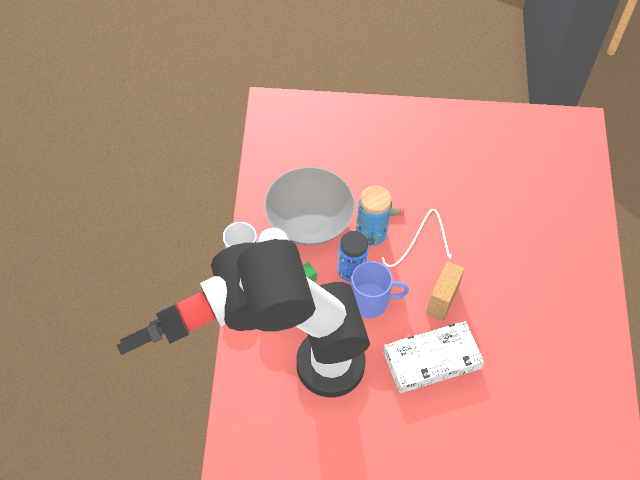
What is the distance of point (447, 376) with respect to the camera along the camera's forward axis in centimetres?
186.8

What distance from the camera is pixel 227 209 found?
2.957m

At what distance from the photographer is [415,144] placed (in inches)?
85.52

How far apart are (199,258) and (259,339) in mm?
991

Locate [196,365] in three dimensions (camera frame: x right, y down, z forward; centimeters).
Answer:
(-35.1, 35.6, 269.0)

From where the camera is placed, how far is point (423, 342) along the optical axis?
188.1 cm

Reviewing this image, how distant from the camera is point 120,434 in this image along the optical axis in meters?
2.583

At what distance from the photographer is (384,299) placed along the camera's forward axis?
6.214 ft

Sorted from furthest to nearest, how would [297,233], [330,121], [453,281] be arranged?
1. [330,121]
2. [297,233]
3. [453,281]

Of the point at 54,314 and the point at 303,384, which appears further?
the point at 54,314

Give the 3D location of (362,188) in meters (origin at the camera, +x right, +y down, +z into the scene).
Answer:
(0.095, -0.115, 2.108)

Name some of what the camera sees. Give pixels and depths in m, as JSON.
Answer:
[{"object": "mug", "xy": [374, 284], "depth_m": 1.982}, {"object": "box", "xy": [433, 356], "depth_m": 1.866}]

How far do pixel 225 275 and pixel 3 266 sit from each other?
1.497m

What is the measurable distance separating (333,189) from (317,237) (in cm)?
11.5

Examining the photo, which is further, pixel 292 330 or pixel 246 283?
pixel 292 330

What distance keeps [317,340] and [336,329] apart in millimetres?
41

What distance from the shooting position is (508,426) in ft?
6.021

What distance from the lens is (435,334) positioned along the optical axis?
1.890m
